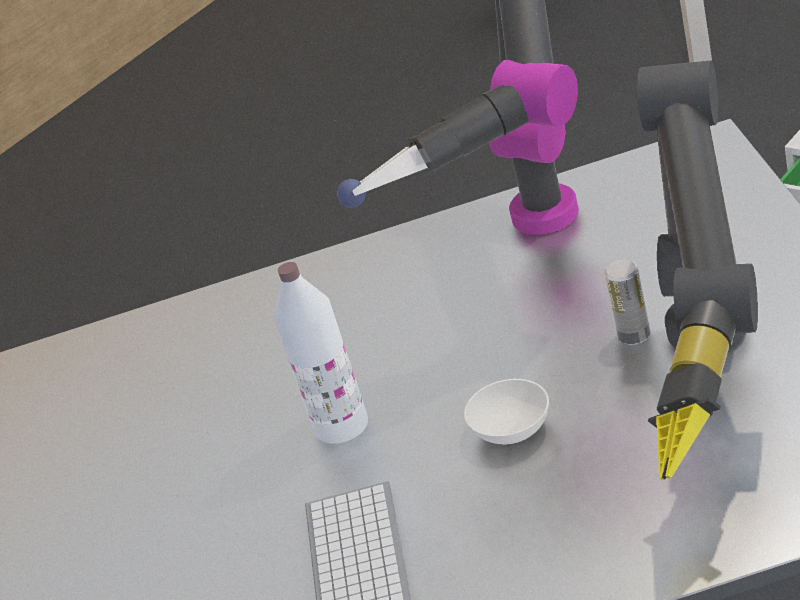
At what distance from the camera does pixel (x=333, y=440) appear?
approx. 8.4 feet
how far away is the can at (x=627, y=302) from the camera in this shot
approx. 8.3 feet
The can at (x=627, y=302) from the bowl at (x=507, y=410), distance?
approx. 0.8 feet
What depth does the camera see the bottle at (x=318, y=358) at?
approx. 8.1 feet
Quick one: depth of the bowl at (x=507, y=410)?
approx. 8.2 feet
So how far away from us is the ball at (x=348, y=193) in this picture?
approx. 8.0 feet
Tell me the distance between the camera and pixel (x=331, y=296).
approx. 9.5 feet
